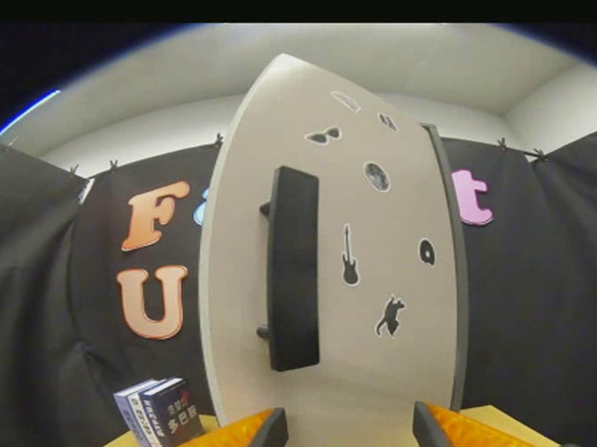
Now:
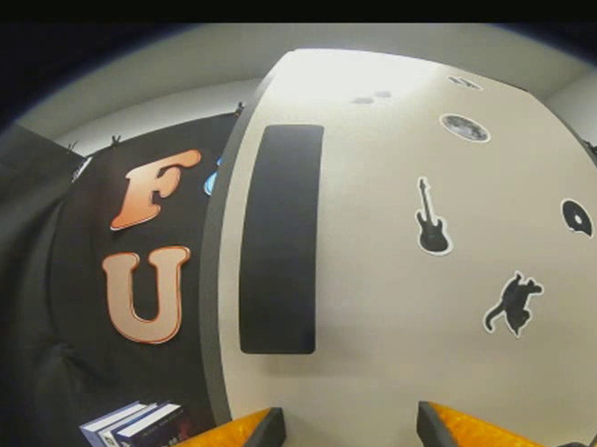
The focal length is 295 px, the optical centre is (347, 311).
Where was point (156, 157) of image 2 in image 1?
[152, 185]
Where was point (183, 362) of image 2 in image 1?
[184, 353]
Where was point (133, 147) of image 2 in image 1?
[131, 173]
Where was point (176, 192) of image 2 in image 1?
[172, 220]
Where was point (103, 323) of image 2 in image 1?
[118, 324]
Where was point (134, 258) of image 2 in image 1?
[144, 273]
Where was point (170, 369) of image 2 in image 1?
[174, 358]
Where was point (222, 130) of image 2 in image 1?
[205, 161]
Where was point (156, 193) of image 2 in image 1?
[156, 220]
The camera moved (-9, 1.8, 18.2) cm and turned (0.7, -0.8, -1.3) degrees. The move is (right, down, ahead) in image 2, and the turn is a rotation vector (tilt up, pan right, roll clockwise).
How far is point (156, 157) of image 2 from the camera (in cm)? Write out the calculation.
Match in image 1: (152, 185)
Lens distortion: too large to triangulate
Depth by eye ≈ 68.5 cm
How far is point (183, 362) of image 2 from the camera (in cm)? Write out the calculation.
Match in image 1: (184, 353)
Lens distortion: too large to triangulate
Depth by eye ≈ 70.1 cm
